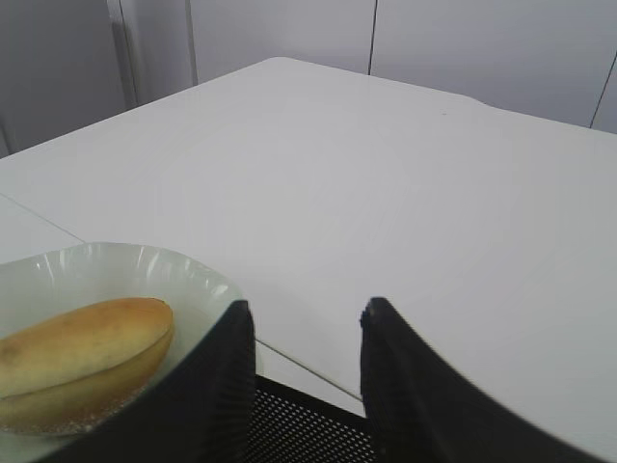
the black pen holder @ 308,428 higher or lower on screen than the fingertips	lower
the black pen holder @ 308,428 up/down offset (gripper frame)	down 9.1 cm
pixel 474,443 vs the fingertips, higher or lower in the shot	lower
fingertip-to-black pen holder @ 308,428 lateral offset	right 0.2 cm
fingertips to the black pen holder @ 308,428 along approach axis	4.4 cm
